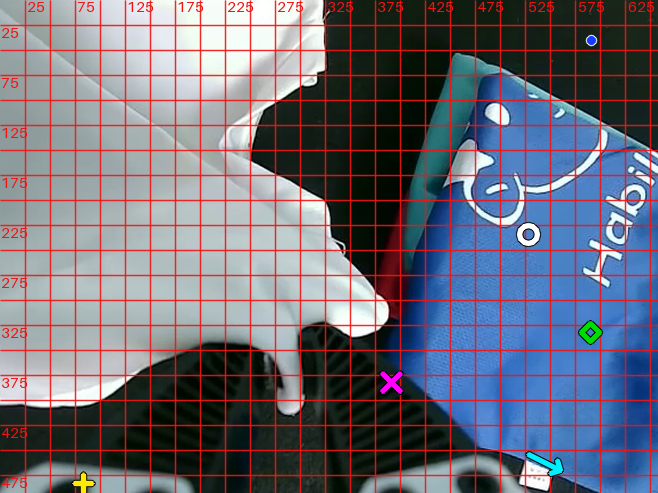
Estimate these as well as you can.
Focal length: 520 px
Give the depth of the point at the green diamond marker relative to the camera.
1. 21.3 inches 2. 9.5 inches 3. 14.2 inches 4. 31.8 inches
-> 2.
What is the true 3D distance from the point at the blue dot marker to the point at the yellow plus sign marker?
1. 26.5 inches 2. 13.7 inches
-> 2.
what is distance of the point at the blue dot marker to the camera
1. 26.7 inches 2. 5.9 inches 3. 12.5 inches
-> 3.
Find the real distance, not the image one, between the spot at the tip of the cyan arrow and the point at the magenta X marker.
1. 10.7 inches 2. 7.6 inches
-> 2.
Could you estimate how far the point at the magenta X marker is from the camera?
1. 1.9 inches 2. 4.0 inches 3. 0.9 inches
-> 2.
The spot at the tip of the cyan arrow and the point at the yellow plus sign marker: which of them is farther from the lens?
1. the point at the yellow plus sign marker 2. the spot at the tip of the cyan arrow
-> 2.
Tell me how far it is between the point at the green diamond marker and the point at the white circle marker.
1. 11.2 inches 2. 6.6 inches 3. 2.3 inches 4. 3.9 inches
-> 3.
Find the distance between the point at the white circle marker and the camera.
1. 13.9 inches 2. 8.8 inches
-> 2.
